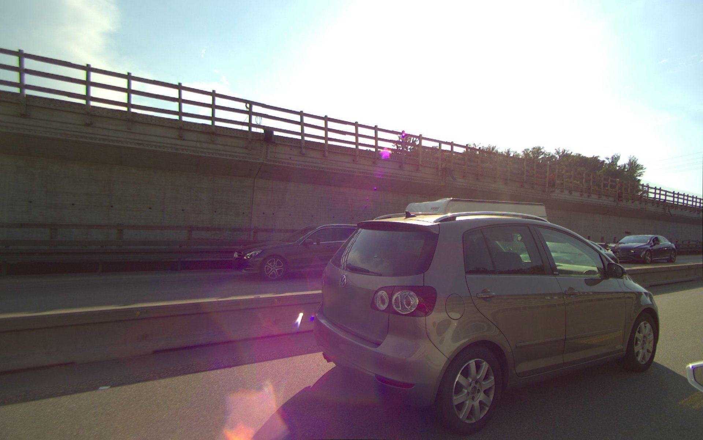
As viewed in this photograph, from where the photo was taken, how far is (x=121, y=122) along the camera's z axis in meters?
12.2

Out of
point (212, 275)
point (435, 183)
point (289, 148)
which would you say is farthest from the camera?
point (435, 183)

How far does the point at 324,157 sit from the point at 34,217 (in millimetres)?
10529

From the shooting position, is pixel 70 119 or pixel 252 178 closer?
pixel 70 119

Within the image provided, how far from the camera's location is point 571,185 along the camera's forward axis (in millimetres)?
26913

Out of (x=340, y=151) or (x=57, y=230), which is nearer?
(x=57, y=230)

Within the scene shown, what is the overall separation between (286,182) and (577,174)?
22.6 m

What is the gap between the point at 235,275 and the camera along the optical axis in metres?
9.60

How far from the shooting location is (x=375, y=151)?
17.6 m

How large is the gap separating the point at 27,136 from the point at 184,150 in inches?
174

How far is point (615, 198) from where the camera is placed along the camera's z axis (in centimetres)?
3062

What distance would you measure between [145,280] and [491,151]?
19753 mm

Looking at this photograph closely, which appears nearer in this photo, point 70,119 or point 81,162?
point 70,119

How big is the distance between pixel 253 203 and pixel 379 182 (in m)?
6.41

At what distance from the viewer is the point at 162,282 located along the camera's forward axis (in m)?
8.24

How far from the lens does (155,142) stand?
42.0 feet

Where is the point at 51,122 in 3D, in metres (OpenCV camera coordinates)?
(-9.51, -3.02, 11.33)

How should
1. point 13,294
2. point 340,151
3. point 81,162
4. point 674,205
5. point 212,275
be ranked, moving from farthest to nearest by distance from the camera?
point 674,205 → point 340,151 → point 81,162 → point 212,275 → point 13,294

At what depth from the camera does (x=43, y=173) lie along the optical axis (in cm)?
1209

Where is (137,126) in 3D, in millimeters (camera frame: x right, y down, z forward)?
(-7520, -3206, 12494)

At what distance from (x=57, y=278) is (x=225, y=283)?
398 centimetres

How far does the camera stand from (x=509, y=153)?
22.9 metres

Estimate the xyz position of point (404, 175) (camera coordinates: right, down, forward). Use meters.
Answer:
(2.62, -2.32, 18.63)
